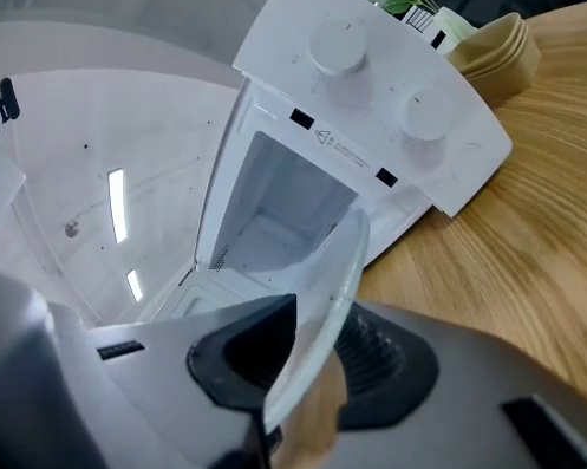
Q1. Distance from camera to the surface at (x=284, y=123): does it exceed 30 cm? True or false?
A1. false

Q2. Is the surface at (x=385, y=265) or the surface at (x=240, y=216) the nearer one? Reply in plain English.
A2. From the camera's viewpoint, the closer of the surface at (x=385, y=265) and the surface at (x=240, y=216) is the surface at (x=385, y=265).

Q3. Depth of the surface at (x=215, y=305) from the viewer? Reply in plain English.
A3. The camera sees the surface at (x=215, y=305) at a depth of 30.5 cm.

